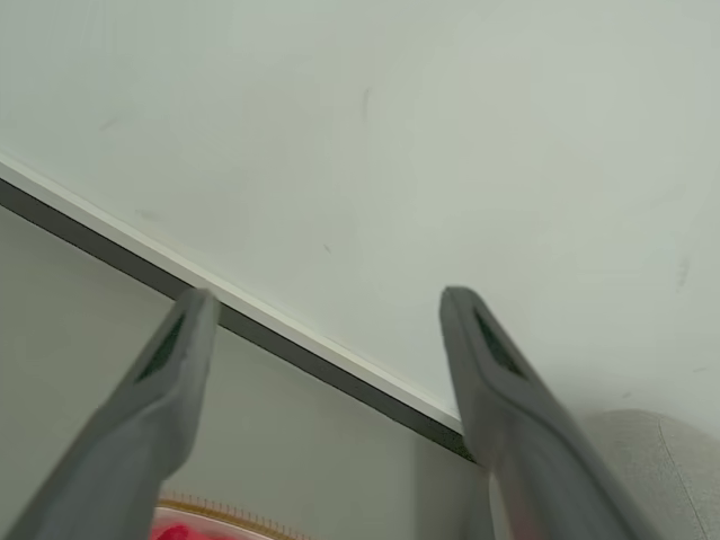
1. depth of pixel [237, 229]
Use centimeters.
I'd estimate 66.3 centimeters.
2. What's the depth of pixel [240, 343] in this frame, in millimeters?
That's 756 millimeters.
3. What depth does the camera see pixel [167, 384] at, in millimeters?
81 millimeters, roughly.
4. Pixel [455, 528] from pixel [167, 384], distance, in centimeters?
Best guess: 80.8 centimeters.
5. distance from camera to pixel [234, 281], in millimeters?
It's about 713 millimeters away.
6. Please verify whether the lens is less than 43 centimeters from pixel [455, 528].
No.
